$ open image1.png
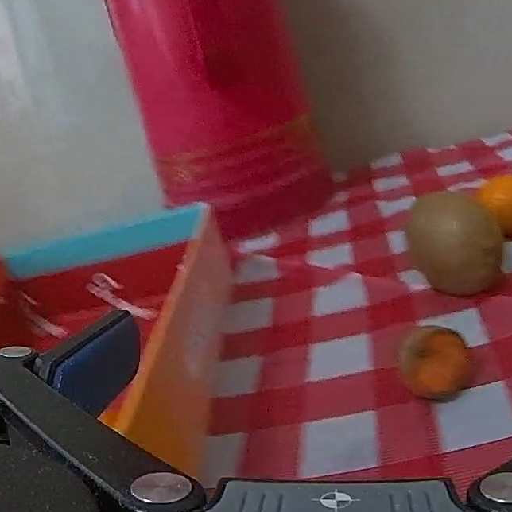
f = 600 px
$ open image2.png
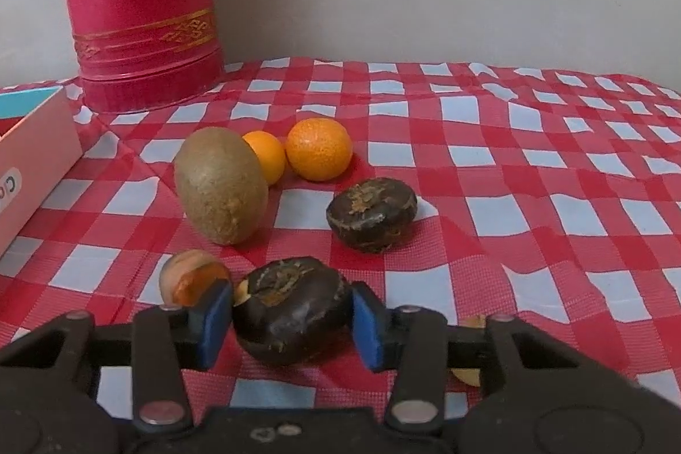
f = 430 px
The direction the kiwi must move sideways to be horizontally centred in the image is right.
